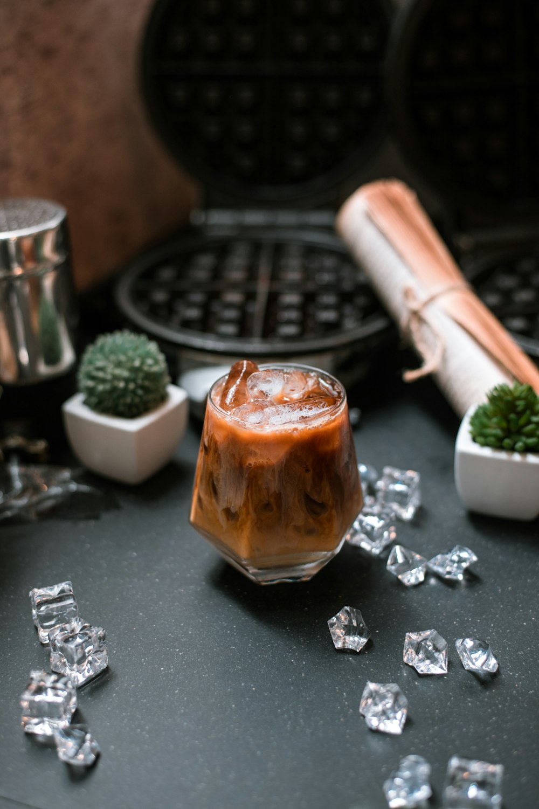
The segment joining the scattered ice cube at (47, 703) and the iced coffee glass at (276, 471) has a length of 0.15 meters.
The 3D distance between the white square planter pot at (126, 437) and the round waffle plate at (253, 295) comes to 0.18 meters.
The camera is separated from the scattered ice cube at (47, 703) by 0.54 meters.
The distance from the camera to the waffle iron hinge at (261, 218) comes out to 0.93 meters.
